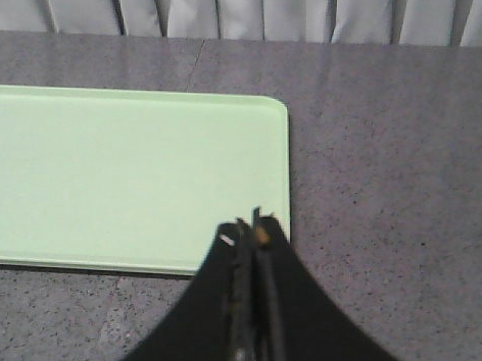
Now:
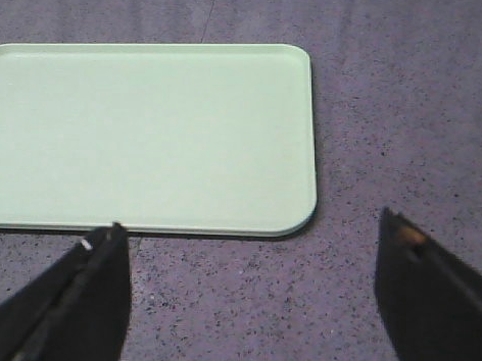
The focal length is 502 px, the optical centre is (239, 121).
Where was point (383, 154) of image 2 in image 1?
[355, 203]
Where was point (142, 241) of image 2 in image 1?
[120, 280]
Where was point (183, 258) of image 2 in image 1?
[160, 297]
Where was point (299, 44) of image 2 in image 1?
[278, 97]
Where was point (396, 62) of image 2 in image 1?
[369, 118]
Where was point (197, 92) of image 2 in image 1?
[180, 138]
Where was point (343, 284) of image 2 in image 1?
hidden
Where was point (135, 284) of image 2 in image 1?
[111, 321]
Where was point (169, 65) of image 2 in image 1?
[153, 112]
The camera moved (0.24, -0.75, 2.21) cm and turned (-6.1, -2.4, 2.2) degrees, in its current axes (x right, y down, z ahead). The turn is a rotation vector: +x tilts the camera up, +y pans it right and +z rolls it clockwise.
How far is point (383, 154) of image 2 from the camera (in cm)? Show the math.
Same point in image 1: (355, 203)
Lens distortion: small
Without the rotation = (355, 203) rotated by (6.1, 2.4, -2.2) degrees = (378, 145)
Parallax in y = 145 - 154 = -9 px, too small to triangulate
Estimated depth ~ 43.1 cm
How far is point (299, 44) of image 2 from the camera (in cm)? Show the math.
Same point in image 1: (278, 97)
Lens distortion: small
Without the rotation = (278, 97) rotated by (6.1, 2.4, -2.2) degrees = (298, 41)
Parallax in y = 41 - 44 = -3 px, too small to triangulate
Estimated depth ~ 58.4 cm
